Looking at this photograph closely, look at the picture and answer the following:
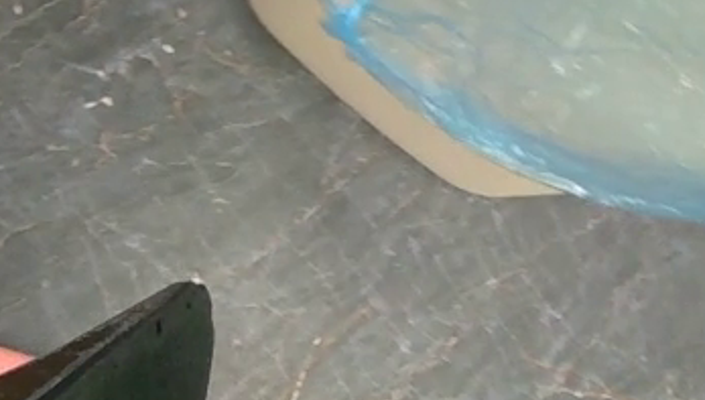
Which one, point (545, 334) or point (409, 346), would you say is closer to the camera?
point (409, 346)

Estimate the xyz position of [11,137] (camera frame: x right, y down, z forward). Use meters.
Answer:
(-0.117, -0.022, 0.323)

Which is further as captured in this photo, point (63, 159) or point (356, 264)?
point (356, 264)

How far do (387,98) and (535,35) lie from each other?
15.4 centimetres

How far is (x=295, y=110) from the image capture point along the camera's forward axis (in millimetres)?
371

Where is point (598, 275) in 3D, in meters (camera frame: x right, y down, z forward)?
(0.126, 0.038, 0.436)

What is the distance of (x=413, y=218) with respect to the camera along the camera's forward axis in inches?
15.39

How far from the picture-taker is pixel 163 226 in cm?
34.3

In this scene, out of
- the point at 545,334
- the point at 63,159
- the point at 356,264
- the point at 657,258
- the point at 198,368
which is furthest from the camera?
the point at 657,258

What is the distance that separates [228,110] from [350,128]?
53 millimetres

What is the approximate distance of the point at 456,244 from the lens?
400 millimetres

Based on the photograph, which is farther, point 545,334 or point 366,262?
point 545,334

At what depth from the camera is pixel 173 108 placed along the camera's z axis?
1.143 feet

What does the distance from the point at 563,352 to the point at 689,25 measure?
0.267 meters

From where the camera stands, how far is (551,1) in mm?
200

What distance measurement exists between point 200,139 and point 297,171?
0.137 feet

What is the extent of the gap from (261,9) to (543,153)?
0.562ft

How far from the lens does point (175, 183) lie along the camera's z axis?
347mm

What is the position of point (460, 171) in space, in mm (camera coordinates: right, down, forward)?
(48, -13, 384)

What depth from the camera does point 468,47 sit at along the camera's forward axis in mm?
218

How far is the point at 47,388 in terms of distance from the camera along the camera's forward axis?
103 millimetres

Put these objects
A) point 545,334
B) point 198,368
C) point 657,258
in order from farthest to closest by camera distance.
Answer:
point 657,258 > point 545,334 > point 198,368

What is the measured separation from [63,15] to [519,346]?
0.790 ft
